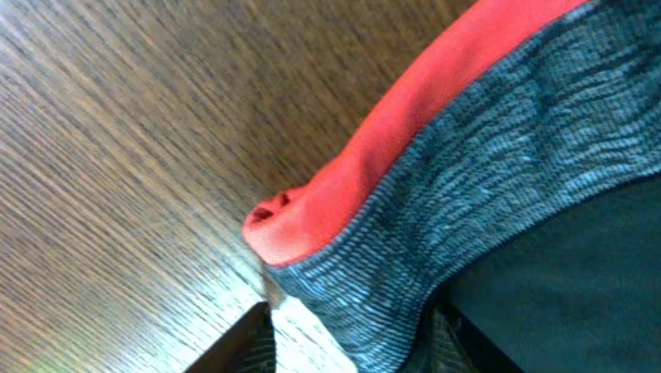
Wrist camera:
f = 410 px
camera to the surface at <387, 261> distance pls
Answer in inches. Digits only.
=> 2.9
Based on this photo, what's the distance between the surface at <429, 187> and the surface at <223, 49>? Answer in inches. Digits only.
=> 1.8
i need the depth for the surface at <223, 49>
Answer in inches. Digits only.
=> 2.9
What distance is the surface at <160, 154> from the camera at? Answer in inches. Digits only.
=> 3.3
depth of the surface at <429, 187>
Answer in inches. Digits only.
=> 2.9
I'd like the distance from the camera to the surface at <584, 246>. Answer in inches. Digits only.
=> 3.3
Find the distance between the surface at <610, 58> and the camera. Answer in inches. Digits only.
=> 2.4
